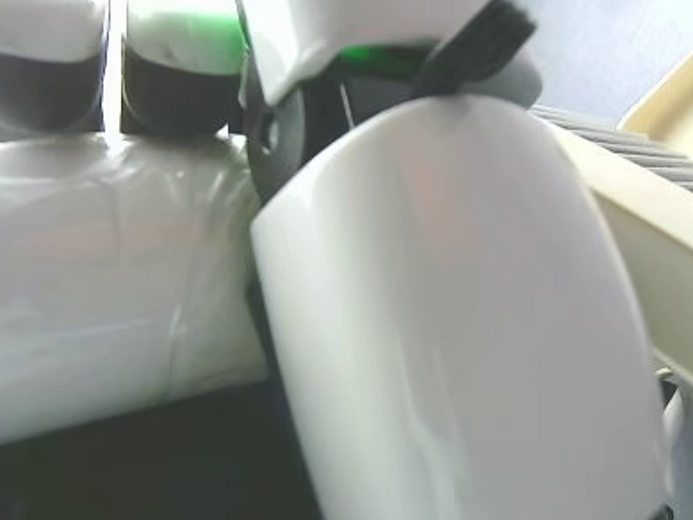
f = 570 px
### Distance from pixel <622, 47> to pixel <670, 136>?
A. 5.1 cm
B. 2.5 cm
A

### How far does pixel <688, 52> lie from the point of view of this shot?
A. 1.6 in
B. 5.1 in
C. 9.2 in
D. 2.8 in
C

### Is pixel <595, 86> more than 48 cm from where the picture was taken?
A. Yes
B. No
B

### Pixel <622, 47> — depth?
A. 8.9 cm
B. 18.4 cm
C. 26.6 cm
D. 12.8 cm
C

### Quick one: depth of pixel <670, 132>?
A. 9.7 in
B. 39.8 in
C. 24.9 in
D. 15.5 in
A

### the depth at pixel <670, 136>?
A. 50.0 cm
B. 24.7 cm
B

